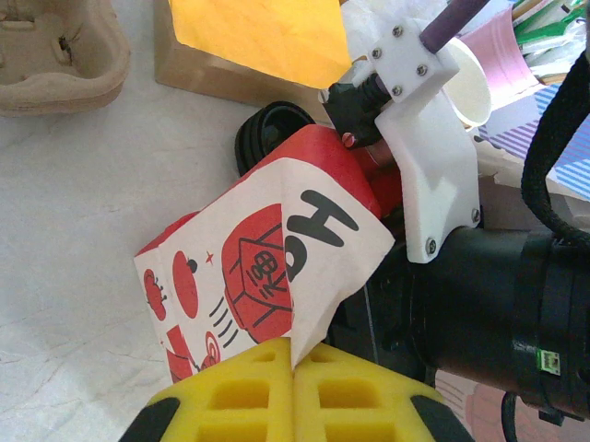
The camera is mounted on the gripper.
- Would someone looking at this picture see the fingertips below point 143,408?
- Nope.
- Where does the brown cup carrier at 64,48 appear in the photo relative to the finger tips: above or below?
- The brown cup carrier at 64,48 appears above the finger tips in the photo.
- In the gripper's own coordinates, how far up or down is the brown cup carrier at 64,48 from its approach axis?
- You'd move 7.2 centimeters up.
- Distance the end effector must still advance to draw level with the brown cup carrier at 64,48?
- Looks like 21.9 centimeters.
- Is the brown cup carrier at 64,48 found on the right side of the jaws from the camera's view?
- Nope
